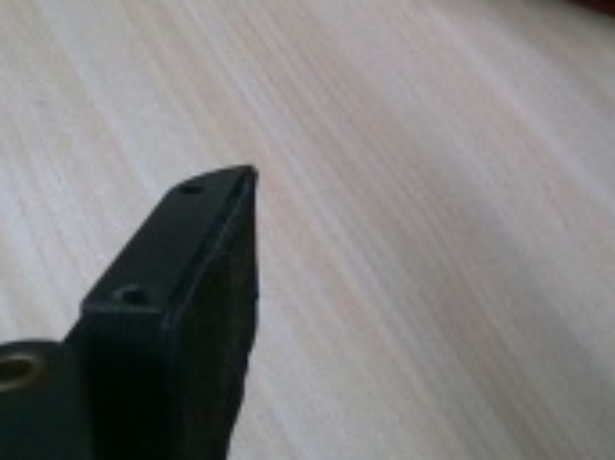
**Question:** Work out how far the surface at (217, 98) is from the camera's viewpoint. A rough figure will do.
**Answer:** Roughly 8 in.

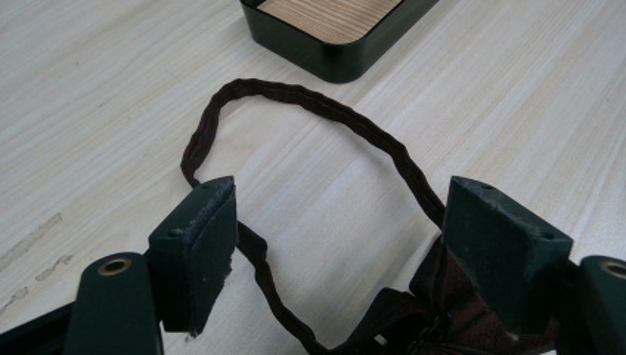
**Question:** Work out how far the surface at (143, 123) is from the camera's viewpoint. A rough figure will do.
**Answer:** Roughly 8 in.

